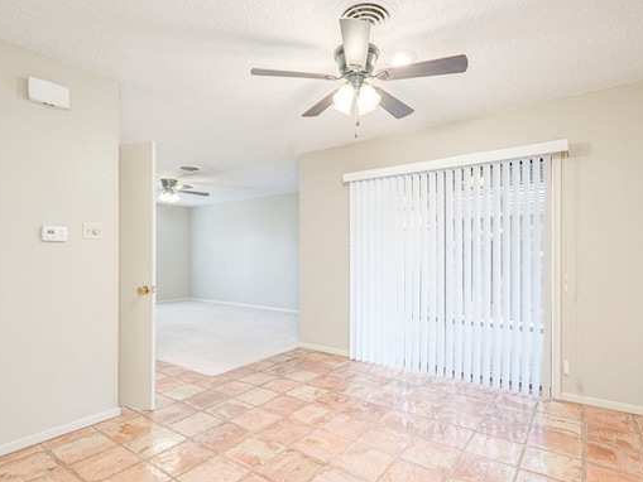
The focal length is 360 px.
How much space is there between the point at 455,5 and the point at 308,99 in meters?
1.42

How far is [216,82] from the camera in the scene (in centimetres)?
277

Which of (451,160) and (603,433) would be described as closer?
(603,433)

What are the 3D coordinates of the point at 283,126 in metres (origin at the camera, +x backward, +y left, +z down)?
(-3.72, 0.38, -1.16)

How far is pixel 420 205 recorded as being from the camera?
366cm

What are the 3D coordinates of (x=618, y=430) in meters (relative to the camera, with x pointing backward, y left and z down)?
(-2.43, -2.01, 1.29)

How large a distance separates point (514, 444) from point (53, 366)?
3.01 meters

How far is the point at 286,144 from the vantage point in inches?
170

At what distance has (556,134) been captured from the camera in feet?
9.82

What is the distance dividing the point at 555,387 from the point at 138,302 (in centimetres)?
341

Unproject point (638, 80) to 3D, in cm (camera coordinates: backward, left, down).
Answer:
(-266, -232, -118)

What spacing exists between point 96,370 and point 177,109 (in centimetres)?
225

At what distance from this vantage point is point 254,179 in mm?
6441

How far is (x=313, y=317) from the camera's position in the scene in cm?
454

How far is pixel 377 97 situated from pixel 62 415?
9.51ft

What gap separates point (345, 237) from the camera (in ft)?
14.0

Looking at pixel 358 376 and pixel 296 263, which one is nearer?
pixel 358 376

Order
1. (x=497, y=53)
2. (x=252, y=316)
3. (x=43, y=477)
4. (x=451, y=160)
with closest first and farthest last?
(x=43, y=477)
(x=497, y=53)
(x=451, y=160)
(x=252, y=316)

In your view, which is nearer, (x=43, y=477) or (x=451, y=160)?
(x=43, y=477)

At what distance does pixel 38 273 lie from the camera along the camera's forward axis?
7.66ft

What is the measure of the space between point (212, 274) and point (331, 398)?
272 inches

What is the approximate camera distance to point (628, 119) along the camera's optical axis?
2731mm

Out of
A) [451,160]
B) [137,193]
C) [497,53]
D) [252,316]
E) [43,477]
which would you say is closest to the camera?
[43,477]
